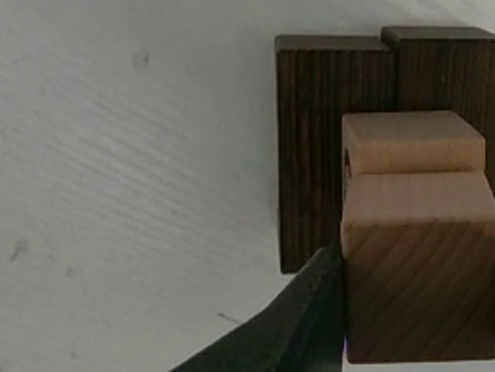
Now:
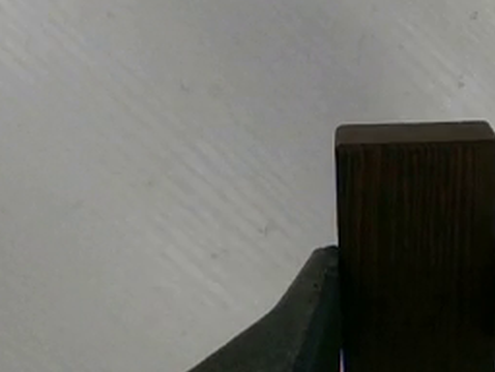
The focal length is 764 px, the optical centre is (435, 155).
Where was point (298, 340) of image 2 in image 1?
on the gripper
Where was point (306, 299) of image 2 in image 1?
on the gripper
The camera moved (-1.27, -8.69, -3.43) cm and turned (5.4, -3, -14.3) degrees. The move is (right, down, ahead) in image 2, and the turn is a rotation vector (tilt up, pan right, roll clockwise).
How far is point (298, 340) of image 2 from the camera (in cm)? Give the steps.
Match in image 1: it moves with the camera, so can't triangulate
Depth by eye ≈ 9.7 cm
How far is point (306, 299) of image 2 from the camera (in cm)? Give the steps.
Match in image 1: it moves with the camera, so can't triangulate
Depth by eye ≈ 11.4 cm
